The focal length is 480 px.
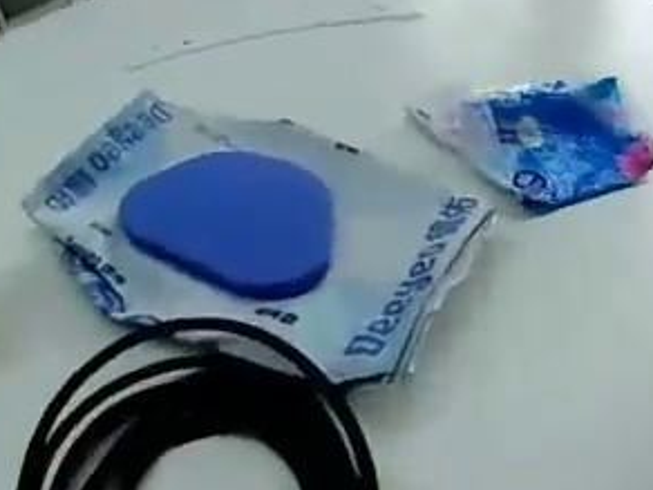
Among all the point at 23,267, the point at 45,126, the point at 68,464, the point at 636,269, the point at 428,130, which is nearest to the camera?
the point at 68,464

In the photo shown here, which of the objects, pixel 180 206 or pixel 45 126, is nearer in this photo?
pixel 180 206

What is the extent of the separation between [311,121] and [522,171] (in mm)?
123

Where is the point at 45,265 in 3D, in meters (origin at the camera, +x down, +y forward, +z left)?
(0.003, 0.206, 0.139)

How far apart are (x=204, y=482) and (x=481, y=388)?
0.096m

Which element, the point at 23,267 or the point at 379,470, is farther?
the point at 23,267

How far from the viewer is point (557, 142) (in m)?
0.246

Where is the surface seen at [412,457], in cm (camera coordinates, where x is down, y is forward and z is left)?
(6.3, 13.0, -2.6)

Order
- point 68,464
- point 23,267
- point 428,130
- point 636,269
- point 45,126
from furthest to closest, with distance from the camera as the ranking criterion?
point 45,126, point 428,130, point 23,267, point 636,269, point 68,464

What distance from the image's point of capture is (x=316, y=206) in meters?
0.204

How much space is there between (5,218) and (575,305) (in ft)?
1.009

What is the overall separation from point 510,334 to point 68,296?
186 millimetres

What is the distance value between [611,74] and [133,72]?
42.3 cm

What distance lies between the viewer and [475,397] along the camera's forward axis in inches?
5.66

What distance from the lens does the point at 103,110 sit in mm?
326

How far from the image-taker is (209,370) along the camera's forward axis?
149 mm

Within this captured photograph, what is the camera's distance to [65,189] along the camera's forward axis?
22.0cm

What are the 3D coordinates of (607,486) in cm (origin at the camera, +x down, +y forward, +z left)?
(7.2, 11.6, -9.0)

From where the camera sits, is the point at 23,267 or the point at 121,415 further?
the point at 23,267

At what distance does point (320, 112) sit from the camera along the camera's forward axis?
28.4 cm

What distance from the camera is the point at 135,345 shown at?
16.1 centimetres

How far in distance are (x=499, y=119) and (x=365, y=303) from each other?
134mm

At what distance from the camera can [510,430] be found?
13.4cm
